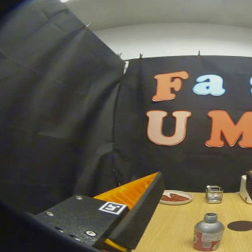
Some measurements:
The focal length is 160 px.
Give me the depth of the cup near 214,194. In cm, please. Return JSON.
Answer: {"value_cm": 63.5}
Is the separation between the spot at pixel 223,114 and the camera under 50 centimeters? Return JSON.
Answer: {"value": false}
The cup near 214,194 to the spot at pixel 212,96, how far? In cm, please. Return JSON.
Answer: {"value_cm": 66.7}
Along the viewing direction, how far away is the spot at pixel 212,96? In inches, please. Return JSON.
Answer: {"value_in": 35.2}
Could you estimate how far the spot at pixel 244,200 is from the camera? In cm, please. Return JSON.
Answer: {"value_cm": 55.9}
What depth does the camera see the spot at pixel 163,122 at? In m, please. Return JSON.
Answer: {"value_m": 1.026}
